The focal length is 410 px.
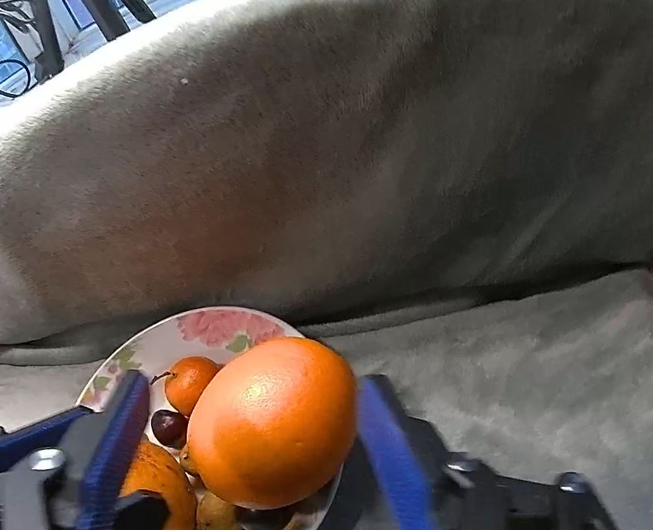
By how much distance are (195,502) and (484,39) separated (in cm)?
24.4

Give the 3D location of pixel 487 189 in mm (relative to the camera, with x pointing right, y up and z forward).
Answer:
(78, 36, 182)

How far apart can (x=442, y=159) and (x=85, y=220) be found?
7.04 inches

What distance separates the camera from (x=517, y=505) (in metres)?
0.07

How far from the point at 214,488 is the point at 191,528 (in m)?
0.05

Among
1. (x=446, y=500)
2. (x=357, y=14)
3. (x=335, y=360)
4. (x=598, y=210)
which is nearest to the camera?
(x=446, y=500)

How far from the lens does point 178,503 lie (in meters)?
0.16

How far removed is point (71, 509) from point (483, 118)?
0.19m

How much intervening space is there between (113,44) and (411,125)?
146mm

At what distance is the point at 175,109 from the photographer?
153 millimetres

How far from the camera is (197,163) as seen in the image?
17.2 cm

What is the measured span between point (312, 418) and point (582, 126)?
0.17m

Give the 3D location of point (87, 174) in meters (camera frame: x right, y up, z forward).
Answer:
(-0.114, 0.046, 0.170)

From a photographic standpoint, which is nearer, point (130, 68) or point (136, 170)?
point (130, 68)

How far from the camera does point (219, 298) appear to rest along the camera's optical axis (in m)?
0.24

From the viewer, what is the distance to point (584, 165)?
167mm

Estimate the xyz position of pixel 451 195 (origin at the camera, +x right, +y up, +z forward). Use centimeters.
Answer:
(6.0, 3.3, 18.5)

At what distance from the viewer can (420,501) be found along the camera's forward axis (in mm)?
69

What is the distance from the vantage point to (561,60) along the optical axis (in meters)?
0.13

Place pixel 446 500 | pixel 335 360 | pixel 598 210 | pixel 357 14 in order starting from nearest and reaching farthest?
1. pixel 446 500
2. pixel 357 14
3. pixel 335 360
4. pixel 598 210

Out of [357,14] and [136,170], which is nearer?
[357,14]

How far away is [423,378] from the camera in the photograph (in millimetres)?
215

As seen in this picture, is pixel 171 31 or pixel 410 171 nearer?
pixel 171 31
